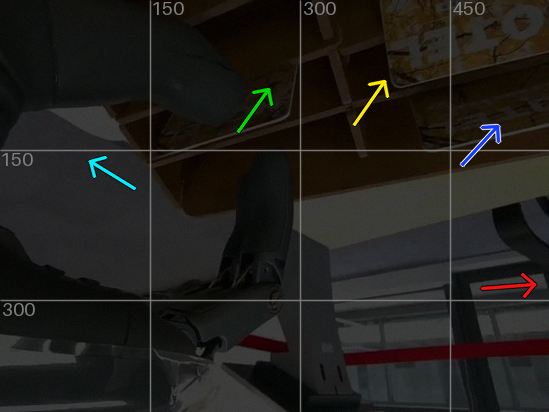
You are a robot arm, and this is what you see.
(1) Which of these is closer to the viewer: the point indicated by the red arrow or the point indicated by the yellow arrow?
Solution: the point indicated by the yellow arrow
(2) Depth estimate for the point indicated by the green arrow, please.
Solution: 13.5 centimeters
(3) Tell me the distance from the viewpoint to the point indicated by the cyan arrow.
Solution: 162.1 centimeters
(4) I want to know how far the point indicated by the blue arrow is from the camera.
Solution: 11.7 centimeters
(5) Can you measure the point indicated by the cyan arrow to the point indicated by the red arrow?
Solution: 306.6 centimeters
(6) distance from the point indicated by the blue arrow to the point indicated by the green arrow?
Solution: 7.3 centimeters
